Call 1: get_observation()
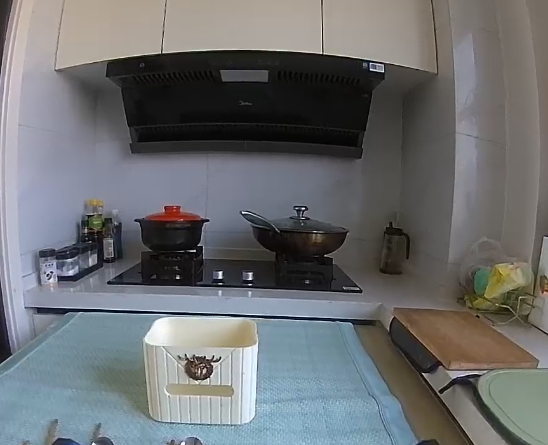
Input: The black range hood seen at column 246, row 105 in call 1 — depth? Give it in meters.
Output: Its depth is about 1.35 m.
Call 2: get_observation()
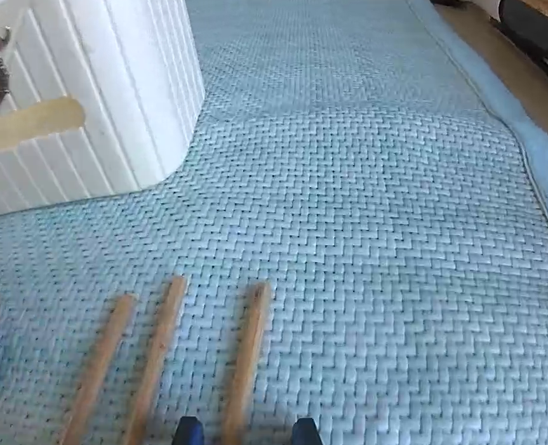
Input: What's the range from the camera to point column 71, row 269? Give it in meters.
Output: About 0.17 m from the camera.
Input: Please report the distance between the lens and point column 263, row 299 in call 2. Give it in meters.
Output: Depth: 0.15 m.
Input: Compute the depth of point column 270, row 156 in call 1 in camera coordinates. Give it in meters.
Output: Around 1.53 m.
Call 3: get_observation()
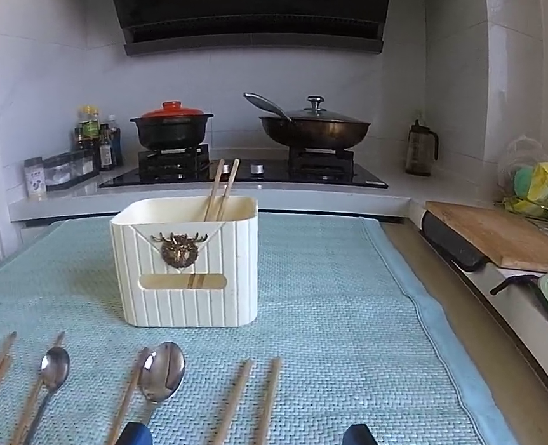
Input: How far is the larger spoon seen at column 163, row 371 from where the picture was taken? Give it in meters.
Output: 0.32 m from the camera.
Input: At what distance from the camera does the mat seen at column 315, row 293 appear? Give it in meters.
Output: Roughly 0.52 m from the viewpoint.
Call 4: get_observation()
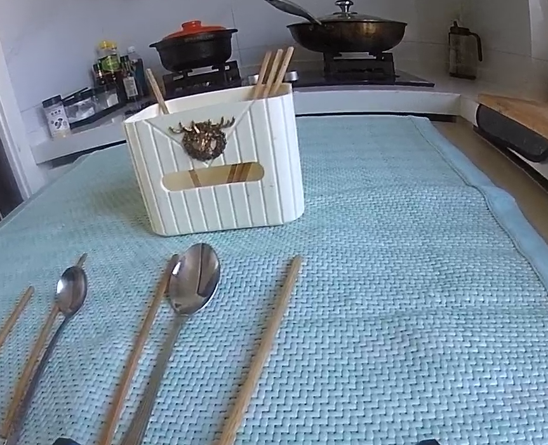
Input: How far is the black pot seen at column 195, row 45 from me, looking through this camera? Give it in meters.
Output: It's about 0.97 m away.
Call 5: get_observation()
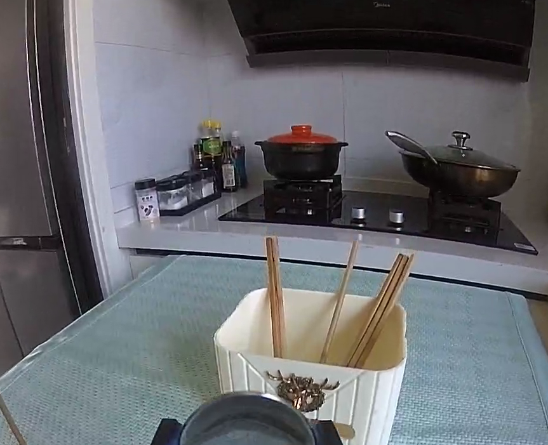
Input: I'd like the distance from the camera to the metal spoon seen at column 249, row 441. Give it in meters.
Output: 0.10 m from the camera.
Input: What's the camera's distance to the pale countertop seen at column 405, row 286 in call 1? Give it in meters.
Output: About 1.21 m from the camera.
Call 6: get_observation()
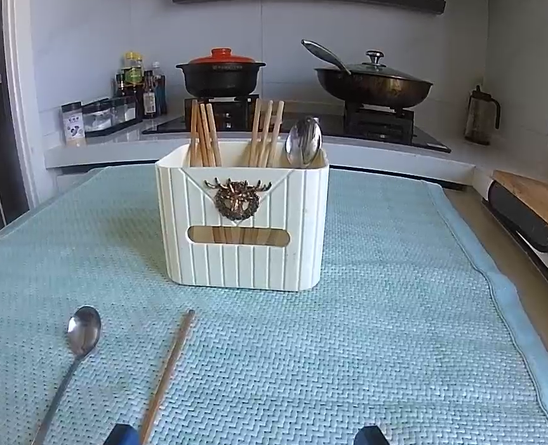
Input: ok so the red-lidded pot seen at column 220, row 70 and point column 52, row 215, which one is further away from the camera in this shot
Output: The red-lidded pot seen at column 220, row 70.
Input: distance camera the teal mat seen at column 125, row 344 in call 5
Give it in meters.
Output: About 0.53 m from the camera.
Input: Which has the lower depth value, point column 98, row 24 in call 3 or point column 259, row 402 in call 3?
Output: Point column 259, row 402 in call 3 is nearer the lens.
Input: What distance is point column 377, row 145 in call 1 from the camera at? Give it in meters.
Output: Roughly 1.54 m from the viewpoint.
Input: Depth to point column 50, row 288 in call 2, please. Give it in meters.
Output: Point column 50, row 288 in call 2 sits about 0.16 m away.
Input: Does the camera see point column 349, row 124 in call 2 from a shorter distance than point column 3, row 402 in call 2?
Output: no
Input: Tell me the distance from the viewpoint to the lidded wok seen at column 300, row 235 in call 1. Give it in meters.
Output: About 1.16 m from the camera.
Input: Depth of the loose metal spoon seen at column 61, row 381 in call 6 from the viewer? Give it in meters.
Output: About 0.25 m from the camera.
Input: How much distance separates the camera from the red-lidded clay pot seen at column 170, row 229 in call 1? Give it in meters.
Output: The camera is 1.21 m from the red-lidded clay pot seen at column 170, row 229 in call 1.
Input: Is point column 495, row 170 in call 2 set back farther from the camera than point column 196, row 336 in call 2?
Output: yes
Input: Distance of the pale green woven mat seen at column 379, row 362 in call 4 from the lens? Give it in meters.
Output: 0.21 m.
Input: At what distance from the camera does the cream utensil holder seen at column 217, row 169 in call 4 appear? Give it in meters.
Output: That's 0.36 m.
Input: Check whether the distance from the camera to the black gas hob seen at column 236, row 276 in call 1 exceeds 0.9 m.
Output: yes
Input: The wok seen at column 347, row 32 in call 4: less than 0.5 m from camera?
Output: no
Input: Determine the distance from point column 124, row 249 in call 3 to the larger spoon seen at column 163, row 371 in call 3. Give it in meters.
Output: I get 0.14 m.
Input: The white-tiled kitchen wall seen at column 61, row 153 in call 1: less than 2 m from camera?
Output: yes
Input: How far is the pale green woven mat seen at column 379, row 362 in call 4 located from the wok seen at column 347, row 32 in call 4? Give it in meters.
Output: Just about 0.87 m.
